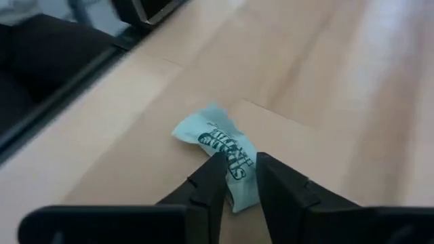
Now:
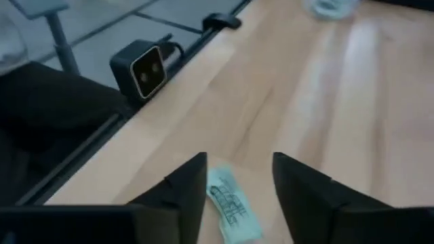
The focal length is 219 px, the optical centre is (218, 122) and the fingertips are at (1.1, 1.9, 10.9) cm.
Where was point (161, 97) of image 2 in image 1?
[170, 26]
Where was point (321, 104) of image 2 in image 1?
[403, 31]
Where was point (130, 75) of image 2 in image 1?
out of view
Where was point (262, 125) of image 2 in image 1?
[315, 60]
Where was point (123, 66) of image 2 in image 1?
out of view
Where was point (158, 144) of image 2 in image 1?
[165, 85]
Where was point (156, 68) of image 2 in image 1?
out of view
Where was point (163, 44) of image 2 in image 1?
out of view
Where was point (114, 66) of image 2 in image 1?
out of view
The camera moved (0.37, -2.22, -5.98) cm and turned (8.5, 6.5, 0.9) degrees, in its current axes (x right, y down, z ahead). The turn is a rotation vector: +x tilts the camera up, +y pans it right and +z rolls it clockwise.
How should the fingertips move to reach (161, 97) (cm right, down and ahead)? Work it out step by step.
In image 1: (170, 26)
Lens distortion: small
Without the rotation = (170, 26) rotated by (-8.5, -6.5, -0.9) degrees = (145, 61)
Shift in y = 61 - 97 = -36 px
Pixels from centre = 61 - 122 = -61 px
Depth = (focal length * move down - pixels from centre * move ahead) / shift = (219 * (-2.22) - (-61) * (-5.98)) / (-36) = (-486.18 - 364.78) / (-36) = -850.96 / (-36) = 23.6 cm
Right of the camera = (x - centre x) * depth / focal length = (161 - 218) * 23.6 / 219 = -6.1 cm
Down from the camera = (y - centre y) * depth / focal length = (97 - 122) * 23.6 / 219 = -2.7 cm
Offset = (right, down, depth) - fingertips = (-6.1, -2.7, 23.6) - (1.1, 1.9, 10.9) = (-7.2, -4.6, 12.7) cm
Is that point where the fingertips would close? no
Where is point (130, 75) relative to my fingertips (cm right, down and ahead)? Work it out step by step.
In image 1: out of view, so can't triangulate
Depth by eye: about 19.7 cm
Right of the camera = (x - centre x) * depth / focal length = (130 - 218) * 19.7 / 219 = -7.9 cm
Down from the camera = (y - centre y) * depth / focal length = (75 - 122) * 19.7 / 219 = -4.2 cm
Offset = (right, down, depth) - fingertips = (-7.9, -4.2, 19.7) - (1.1, 1.9, 10.9) = (-9.0, -6.1, 8.8) cm
Is that point where the fingertips would close? no
